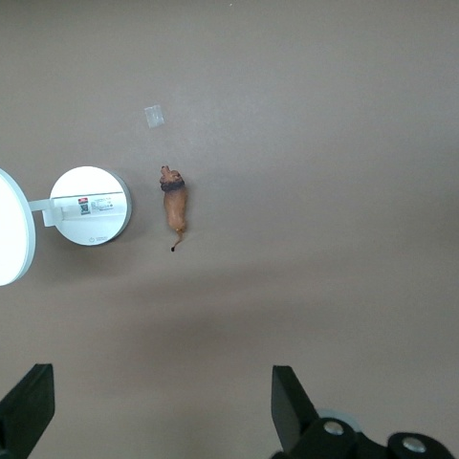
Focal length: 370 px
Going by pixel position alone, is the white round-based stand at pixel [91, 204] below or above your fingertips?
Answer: above
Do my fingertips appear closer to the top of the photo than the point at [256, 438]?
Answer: yes
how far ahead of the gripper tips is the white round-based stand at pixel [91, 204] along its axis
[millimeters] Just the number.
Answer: 398
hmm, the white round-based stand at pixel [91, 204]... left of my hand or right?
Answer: left
